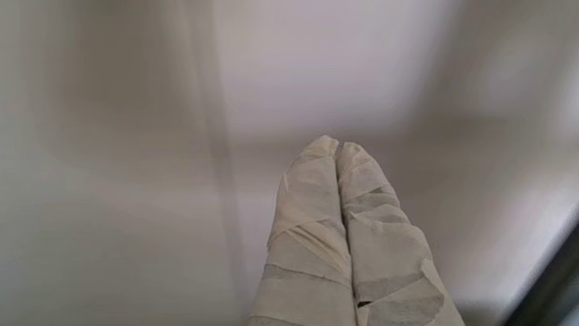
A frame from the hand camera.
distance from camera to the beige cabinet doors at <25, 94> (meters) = 0.537
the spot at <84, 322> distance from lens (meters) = 0.957
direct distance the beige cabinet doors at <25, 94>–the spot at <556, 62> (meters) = 0.562
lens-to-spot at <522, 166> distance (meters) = 0.659
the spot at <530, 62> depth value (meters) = 0.534
